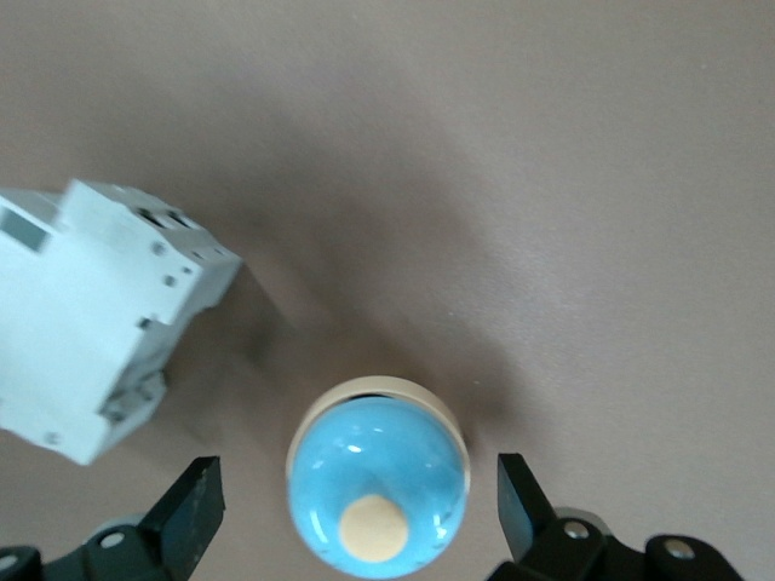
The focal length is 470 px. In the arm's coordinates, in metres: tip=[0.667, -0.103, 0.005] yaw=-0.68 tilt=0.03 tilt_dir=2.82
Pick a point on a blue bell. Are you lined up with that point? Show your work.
Blue bell: pixel (377, 487)
Where the gripper would land: (359, 462)
Gap right in the picture ≈ 0.007 m
Gap up in the picture ≈ 0.006 m (as if seen from straight overhead; perspective puts the point's pixel below the landing spot)
Picture right, in the arm's axes = (cos(yaw), sin(yaw)) = (cos(-0.68), sin(-0.68)) = (0.778, -0.629)
Picture up, in the arm's axes = (-sin(yaw), cos(yaw)) = (0.629, 0.778)
Move = gap right × picture right + gap up × picture up = 0.007 × (0.778, -0.629) + 0.006 × (0.629, 0.778) = (0.009, 0.000) m
Target = tip + move = (0.667, -0.103) + (0.009, 0.000) = (0.676, -0.103) m
Distance to move = √(0.009² + 0.000²) = 0.009 m
Lined up (within 0.02 m)? 0.009 < 0.02, so yes
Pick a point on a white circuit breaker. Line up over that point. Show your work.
White circuit breaker: pixel (91, 322)
Where the gripper would land: (359, 462)
Gap right in the picture ≈ -0.074 m
Gap up in the picture ≈ 0.055 m
Picture right, in the arm's axes = (cos(yaw), sin(yaw)) = (cos(-0.68), sin(-0.68)) = (0.778, -0.629)
Picture up, in the arm's axes = (-sin(yaw), cos(yaw)) = (0.629, 0.778)
Move = gap right × picture right + gap up × picture up = -0.074 × (0.778, -0.629) + 0.055 × (0.629, 0.778) = (-0.023, 0.089) m
Target = tip + move = (0.667, -0.103) + (-0.023, 0.089) = (0.644, -0.014) m
Distance to move = √((-0.023)² + 0.089²) = 0.092 m
Lined up to begin with (within 0.02 m)? 0.092 ≥ 0.02, so no
